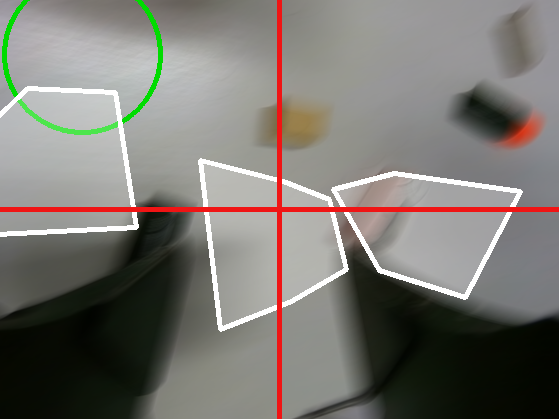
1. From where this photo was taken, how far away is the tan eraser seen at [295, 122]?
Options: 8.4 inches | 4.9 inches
8.4 inches
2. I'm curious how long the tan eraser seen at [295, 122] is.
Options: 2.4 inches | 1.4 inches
1.4 inches
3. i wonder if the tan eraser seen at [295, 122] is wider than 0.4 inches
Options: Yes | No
Yes
